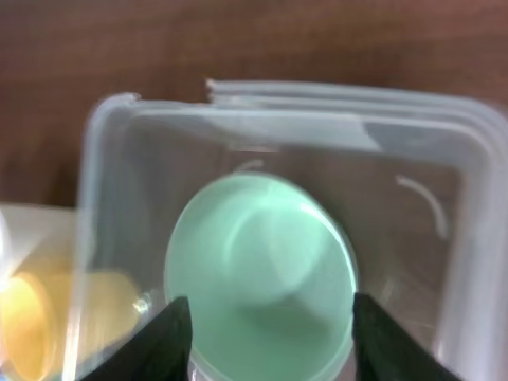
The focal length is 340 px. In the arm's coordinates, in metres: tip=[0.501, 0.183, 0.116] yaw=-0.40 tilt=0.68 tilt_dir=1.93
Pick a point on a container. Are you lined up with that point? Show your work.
Container: at (413, 162)
Where the gripper would land if lowered vertically: (367, 257)
Offset right in the image ≈ 0.026 m
Offset up in the image ≈ 0.056 m
Image right, in the arm's axes = (cos(yaw), sin(yaw)) = (cos(-0.40), sin(-0.40)) = (0.921, -0.389)
Image up, in the arm's axes = (-sin(yaw), cos(yaw)) = (0.389, 0.921)
Move = offset right × image right + offset up × image up = 0.026 × (0.921, -0.389) + 0.056 × (0.389, 0.921) = (0.046, 0.041) m
Target = tip + move = (0.501, 0.183) + (0.046, 0.041) = (0.547, 0.224) m
Distance to move = √(0.046² + 0.041²) = 0.062 m
Lined up (within 0.02 m)? 0.062 ≥ 0.02, so no
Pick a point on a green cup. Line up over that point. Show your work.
Green cup: at (260, 269)
Where the gripper would land if lowered vertically: (367, 257)
Offset right in the image ≈ -0.065 m
Offset up in the image ≈ -0.010 m
Image right, in the arm's axes = (cos(yaw), sin(yaw)) = (cos(-0.40), sin(-0.40)) = (0.921, -0.389)
Image up, in the arm's axes = (-sin(yaw), cos(yaw)) = (0.389, 0.921)
Move = offset right × image right + offset up × image up = -0.065 × (0.921, -0.389) + (-0.010) × (0.389, 0.921) = (-0.064, 0.016) m
Target = tip + move = (0.501, 0.183) + (-0.064, 0.016) = (0.437, 0.199) m
Distance to move = √((-0.064)² + 0.016²) = 0.066 m
Lined up before moving (within 0.02 m)? 0.066 ≥ 0.02, so no
